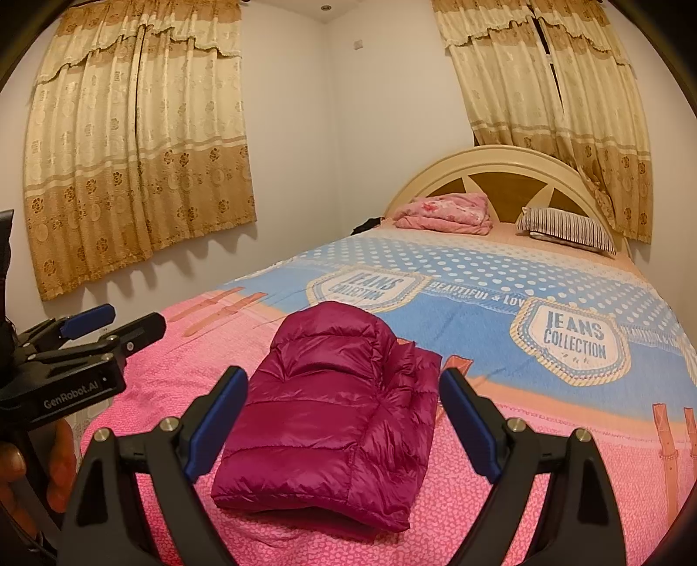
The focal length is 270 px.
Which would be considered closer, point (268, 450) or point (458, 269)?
point (268, 450)

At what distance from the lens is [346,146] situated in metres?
2.090

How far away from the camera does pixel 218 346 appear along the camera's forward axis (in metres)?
0.507

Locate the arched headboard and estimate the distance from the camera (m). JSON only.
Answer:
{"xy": [505, 161], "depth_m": 1.307}

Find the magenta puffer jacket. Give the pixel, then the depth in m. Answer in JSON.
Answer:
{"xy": [336, 418], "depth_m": 0.214}

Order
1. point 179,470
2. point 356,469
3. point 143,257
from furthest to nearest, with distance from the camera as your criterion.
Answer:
point 143,257 → point 356,469 → point 179,470

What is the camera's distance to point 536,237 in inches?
44.03

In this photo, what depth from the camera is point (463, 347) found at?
0.447 m

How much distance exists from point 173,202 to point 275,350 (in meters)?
1.276

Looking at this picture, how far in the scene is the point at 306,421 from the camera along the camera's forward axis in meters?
0.210

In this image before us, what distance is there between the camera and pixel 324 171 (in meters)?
2.111

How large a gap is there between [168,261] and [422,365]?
1534 mm

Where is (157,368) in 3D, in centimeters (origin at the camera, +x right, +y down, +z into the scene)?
(-37.5, 14.9, 43.4)

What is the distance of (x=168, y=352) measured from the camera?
492 millimetres

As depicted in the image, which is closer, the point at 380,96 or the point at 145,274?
the point at 145,274

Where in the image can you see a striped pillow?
(566,229)

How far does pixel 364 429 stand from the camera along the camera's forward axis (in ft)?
0.663

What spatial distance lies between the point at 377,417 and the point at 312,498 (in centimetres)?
9.5

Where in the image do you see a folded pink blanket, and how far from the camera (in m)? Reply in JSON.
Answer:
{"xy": [444, 213], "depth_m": 1.336}

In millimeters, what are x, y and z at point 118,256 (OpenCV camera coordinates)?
(-1160, -208, 1019)

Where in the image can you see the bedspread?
(581, 417)

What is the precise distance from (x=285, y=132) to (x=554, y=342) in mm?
2055
